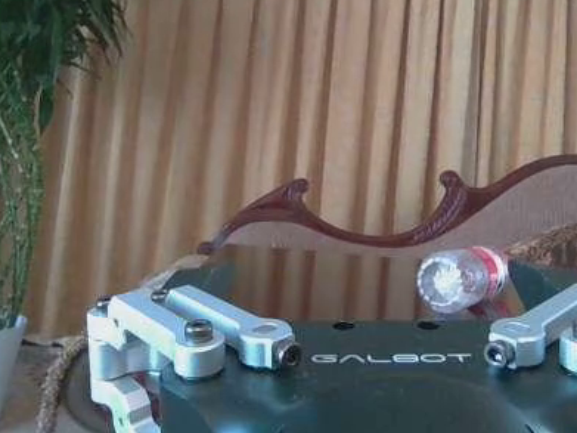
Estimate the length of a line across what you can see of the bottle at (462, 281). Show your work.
Real size ~ 6.0 cm
Opposite edges: (456, 250), (468, 308)
Apparent size = sqrt((468 - 456)**2 + (308 - 250)**2) = 59 px
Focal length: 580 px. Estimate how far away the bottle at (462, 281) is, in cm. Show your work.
Depth = focal length * real size / apparent size = 580 * 6.0 / 59 = 59.0 cm
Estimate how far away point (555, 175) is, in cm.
218.3
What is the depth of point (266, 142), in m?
2.664
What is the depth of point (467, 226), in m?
2.148
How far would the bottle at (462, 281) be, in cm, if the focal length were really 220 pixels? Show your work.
Depth = focal length * real size / apparent size = 220 * 6.0 / 59 = 22.4 cm
